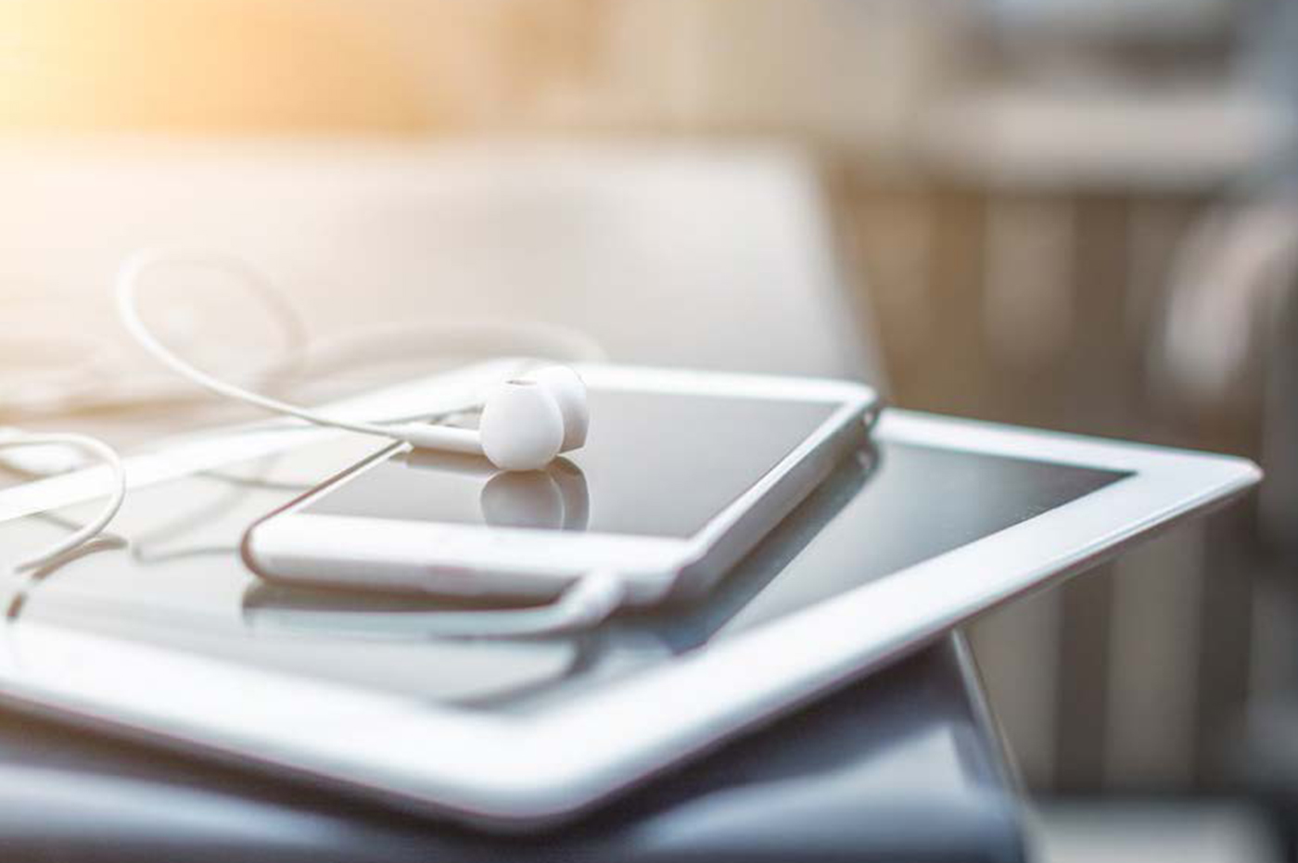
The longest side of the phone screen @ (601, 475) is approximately 0.099 m.
